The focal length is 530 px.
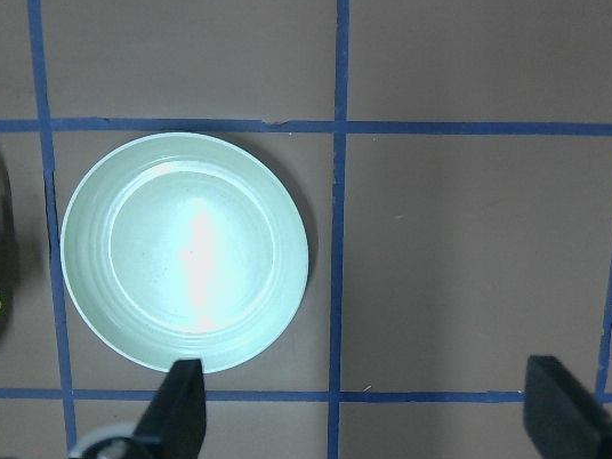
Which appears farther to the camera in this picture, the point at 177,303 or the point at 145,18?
the point at 177,303

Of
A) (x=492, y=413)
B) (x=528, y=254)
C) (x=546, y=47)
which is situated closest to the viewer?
(x=546, y=47)

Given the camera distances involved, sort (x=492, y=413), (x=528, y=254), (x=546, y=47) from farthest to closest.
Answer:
(x=492, y=413), (x=528, y=254), (x=546, y=47)

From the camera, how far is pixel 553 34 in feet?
1.367

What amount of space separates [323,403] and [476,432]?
0.477 feet

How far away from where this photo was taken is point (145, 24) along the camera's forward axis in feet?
1.401

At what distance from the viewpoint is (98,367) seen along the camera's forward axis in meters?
0.484

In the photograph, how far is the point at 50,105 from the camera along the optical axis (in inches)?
17.39

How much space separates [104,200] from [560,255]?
385 millimetres

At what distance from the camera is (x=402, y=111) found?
1.419ft

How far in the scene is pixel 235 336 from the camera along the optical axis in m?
0.462

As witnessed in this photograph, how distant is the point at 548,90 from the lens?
42.5 cm

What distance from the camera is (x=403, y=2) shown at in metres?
0.417

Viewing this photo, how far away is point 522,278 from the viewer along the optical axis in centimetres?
45.6

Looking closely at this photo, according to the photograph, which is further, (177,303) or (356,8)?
(177,303)

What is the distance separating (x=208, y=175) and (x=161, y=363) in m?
0.166

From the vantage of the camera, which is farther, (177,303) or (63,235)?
(177,303)

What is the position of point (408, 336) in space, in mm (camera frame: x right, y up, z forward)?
(91, -95, 470)

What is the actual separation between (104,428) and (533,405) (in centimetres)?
45.6

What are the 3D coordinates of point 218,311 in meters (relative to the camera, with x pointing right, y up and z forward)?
(-0.075, -0.071, 0.463)

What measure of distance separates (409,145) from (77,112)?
0.272 metres

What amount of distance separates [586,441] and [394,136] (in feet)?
1.148

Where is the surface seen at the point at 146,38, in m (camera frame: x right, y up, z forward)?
(-0.125, 0.151, 0.429)
